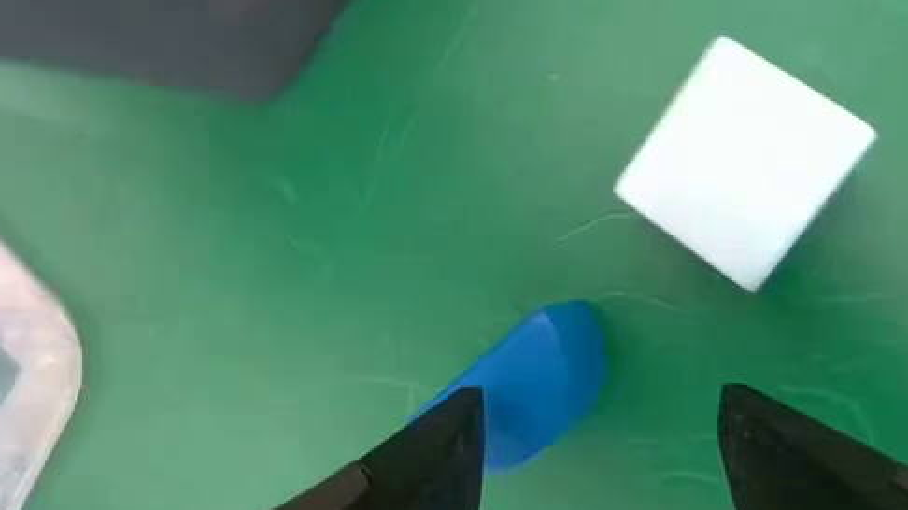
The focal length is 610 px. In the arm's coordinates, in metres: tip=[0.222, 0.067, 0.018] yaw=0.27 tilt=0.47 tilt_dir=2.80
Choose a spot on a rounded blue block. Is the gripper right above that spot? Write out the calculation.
Rounded blue block: pixel (527, 382)
Going straight down, the gripper lands at: (635, 379)
Gap right in the image ≈ -0.017 m
Gap up in the image ≈ 0.002 m
Image right, in the arm's axes = (cos(yaw), sin(yaw)) = (cos(0.27), sin(0.27)) = (0.964, 0.267)
Image up, in the arm's axes = (-sin(yaw), cos(yaw)) = (-0.267, 0.964)
Move = gap right × image right + gap up × image up = -0.017 × (0.964, 0.267) + 0.002 × (-0.267, 0.964) = (-0.017, -0.003) m
New position = tip + move = (0.222, 0.067) + (-0.017, -0.003) = (0.205, 0.064) m
Length of the move = √((-0.017)² + (-0.003)²) = 0.017 m
Lined up (within 0.02 m)? 0.017 < 0.02, so yes
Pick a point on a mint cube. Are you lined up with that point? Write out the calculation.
Mint cube: pixel (744, 159)
Going straight down, the gripper lands at: (635, 379)
Gap right in the image ≈ 0.023 m
Gap up in the image ≈ 0.042 m
Image right, in the arm's axes = (cos(yaw), sin(yaw)) = (cos(0.27), sin(0.27)) = (0.964, 0.267)
Image up, in the arm's axes = (-sin(yaw), cos(yaw)) = (-0.267, 0.964)
Move = gap right × image right + gap up × image up = 0.023 × (0.964, 0.267) + 0.042 × (-0.267, 0.964) = (0.011, 0.047) m
New position = tip + move = (0.222, 0.067) + (0.011, 0.047) = (0.233, 0.114) m
Length of the move = √(0.011² + 0.047²) = 0.048 m
Lined up (within 0.02 m)? 0.048 ≥ 0.02, so no
